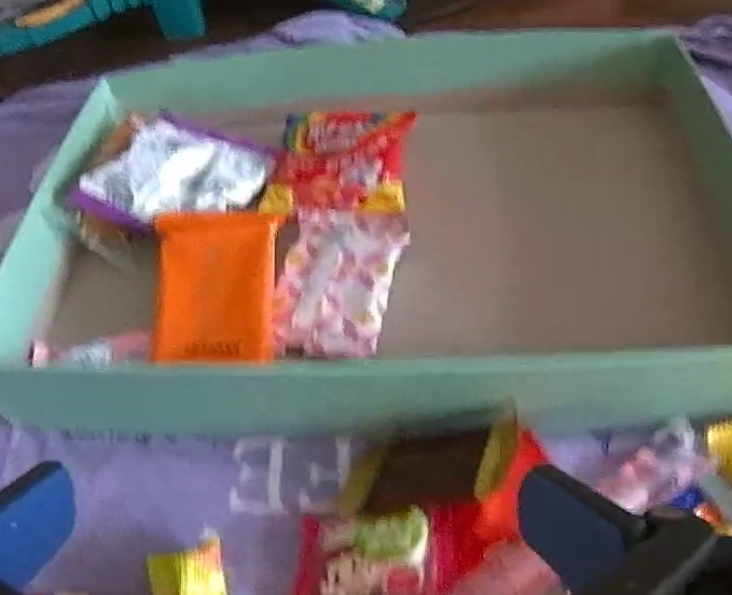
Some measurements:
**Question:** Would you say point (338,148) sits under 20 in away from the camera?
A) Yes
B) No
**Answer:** A)

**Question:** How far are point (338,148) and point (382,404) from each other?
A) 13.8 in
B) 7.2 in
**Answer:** B)

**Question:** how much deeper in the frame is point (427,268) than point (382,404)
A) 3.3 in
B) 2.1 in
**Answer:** A)

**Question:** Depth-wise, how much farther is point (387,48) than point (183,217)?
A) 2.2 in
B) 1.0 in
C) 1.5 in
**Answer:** A)

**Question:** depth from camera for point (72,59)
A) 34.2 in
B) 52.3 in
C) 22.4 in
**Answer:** C)

